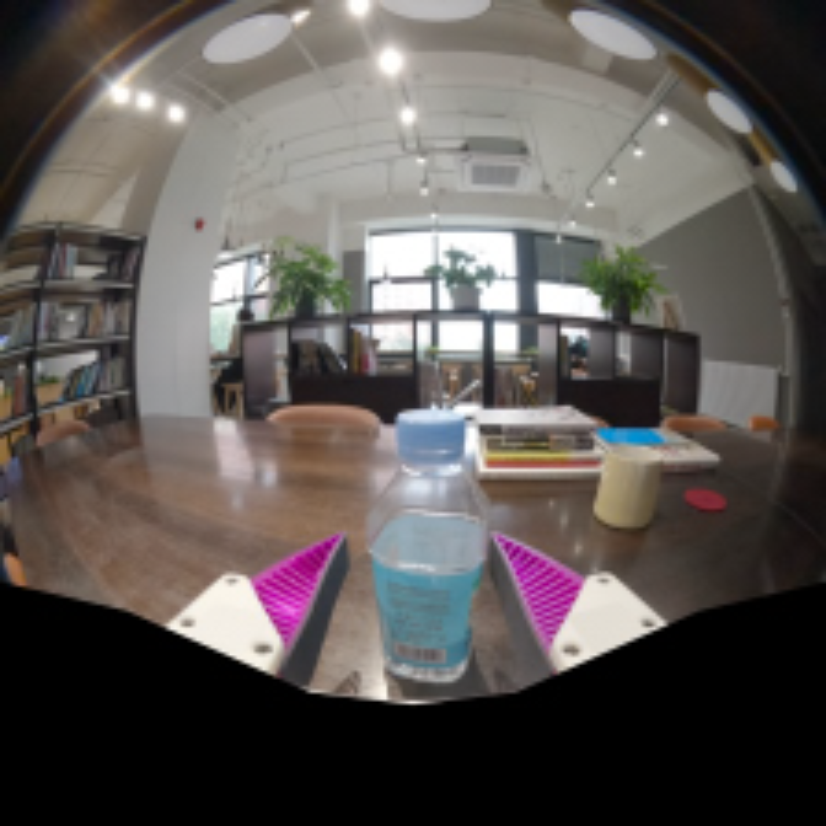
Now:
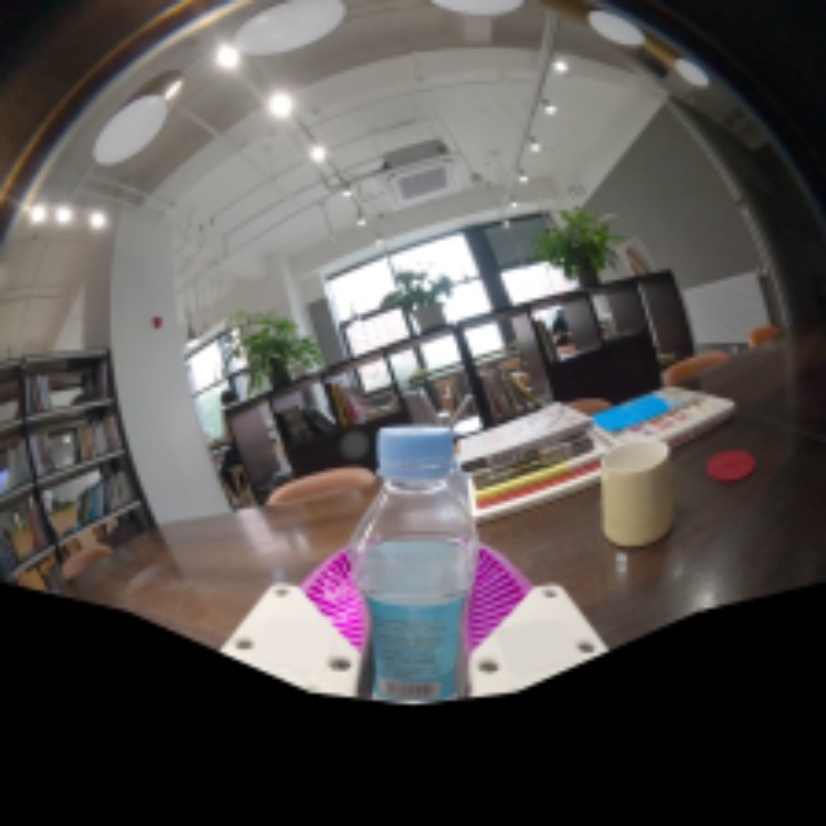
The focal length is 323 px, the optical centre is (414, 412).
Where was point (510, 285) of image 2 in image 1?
[542, 297]
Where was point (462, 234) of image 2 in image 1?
[513, 234]
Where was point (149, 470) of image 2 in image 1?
[147, 363]
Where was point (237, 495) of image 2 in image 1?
[223, 411]
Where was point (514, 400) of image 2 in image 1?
[518, 400]
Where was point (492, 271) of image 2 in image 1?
[530, 277]
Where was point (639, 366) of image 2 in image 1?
[641, 409]
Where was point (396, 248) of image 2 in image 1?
[446, 226]
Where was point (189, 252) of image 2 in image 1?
[249, 169]
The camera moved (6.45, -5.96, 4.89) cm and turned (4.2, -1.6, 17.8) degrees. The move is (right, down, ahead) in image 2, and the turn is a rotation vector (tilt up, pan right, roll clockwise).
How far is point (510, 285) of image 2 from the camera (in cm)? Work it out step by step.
Match in image 1: (542, 297)
Lens distortion: too large to triangulate
Depth by eye ≈ 560.1 cm
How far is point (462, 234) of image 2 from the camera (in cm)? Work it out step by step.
Match in image 1: (513, 234)
Lens distortion: too large to triangulate
Depth by eye ≈ 557.7 cm
